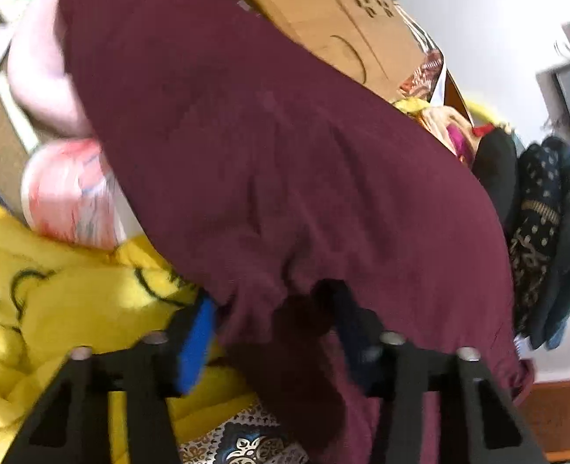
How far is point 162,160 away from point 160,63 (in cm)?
6.4

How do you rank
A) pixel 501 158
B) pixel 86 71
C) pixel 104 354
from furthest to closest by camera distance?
pixel 501 158, pixel 86 71, pixel 104 354

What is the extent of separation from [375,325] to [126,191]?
12.0 cm

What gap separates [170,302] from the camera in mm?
111

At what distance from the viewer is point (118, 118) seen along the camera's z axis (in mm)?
111

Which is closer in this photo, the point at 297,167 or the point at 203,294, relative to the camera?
the point at 203,294

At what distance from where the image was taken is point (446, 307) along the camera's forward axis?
142 millimetres

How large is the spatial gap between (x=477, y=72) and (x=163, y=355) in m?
1.60

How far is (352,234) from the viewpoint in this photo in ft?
0.44

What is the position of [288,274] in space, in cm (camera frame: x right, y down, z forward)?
(0.2, 1.9, 12.0)

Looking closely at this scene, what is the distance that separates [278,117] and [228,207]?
2.19 inches

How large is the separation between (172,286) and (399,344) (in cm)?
9.6

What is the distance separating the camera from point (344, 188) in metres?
0.14

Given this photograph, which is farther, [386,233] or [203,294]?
[386,233]

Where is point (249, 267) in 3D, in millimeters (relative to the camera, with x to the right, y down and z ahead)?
(-15, 15, 113)

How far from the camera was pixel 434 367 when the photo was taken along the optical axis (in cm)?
6.6

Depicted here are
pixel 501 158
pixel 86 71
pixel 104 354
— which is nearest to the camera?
pixel 104 354

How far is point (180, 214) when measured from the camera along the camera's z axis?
11.3 centimetres

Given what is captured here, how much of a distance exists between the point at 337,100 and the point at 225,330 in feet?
0.47

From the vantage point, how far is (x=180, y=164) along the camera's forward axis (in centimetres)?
11.6

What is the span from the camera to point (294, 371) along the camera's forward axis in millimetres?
104

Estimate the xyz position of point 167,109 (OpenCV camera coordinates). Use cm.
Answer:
(-6.0, -6.2, 11.8)
